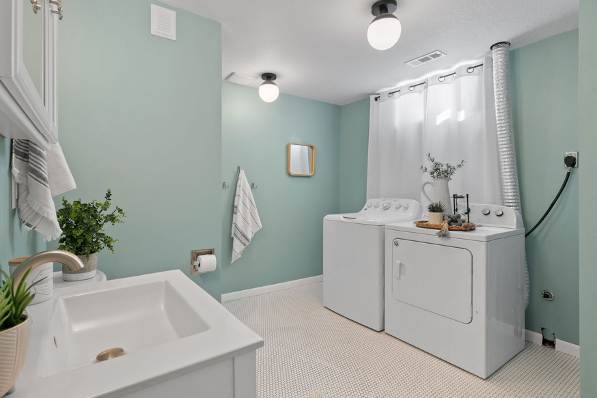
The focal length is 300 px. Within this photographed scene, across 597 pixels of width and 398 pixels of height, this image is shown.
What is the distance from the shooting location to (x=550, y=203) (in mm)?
2247

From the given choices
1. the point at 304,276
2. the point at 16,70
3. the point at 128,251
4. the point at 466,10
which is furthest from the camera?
the point at 304,276

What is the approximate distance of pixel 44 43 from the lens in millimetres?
712

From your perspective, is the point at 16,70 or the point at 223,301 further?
the point at 223,301

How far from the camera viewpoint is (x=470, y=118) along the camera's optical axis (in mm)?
2553

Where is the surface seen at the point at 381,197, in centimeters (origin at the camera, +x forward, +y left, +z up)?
(325, -88, 2)

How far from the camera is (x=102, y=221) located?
131 cm

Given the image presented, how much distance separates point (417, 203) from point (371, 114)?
116cm

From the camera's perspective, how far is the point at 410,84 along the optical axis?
120 inches

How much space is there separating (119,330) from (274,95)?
7.40 feet

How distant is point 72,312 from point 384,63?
269 centimetres

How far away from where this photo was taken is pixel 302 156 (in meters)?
3.56

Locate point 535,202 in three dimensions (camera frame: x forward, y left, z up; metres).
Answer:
(2.33, -1.76, -0.02)

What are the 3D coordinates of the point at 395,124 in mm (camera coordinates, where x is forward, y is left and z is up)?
(3165, -1001, 779)

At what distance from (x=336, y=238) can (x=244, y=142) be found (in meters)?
1.36

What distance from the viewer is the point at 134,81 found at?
1575 mm

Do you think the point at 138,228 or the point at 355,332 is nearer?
the point at 138,228

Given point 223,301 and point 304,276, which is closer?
point 223,301

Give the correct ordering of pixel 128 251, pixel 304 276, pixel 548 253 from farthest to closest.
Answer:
pixel 304 276
pixel 548 253
pixel 128 251

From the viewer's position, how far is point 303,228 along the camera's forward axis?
3.61 meters

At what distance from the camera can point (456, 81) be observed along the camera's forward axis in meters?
2.66

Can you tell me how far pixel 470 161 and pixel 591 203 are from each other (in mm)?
1184

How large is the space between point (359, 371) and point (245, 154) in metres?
2.16
